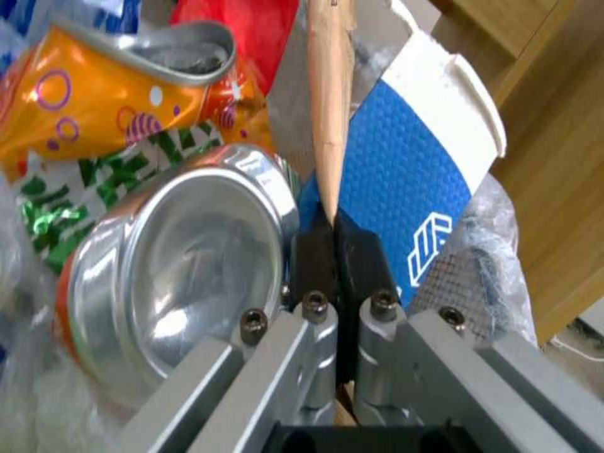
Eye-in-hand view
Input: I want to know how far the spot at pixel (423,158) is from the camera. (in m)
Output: Depth: 0.135 meters.
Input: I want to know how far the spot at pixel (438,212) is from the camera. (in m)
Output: Depth: 0.137 meters.
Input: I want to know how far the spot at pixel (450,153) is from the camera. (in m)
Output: Depth: 0.133 meters.
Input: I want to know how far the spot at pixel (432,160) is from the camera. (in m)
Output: Depth: 0.134 meters.
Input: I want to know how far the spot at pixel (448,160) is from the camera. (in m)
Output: Depth: 0.133 meters.
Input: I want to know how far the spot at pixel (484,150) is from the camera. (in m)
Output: Depth: 0.135 meters.
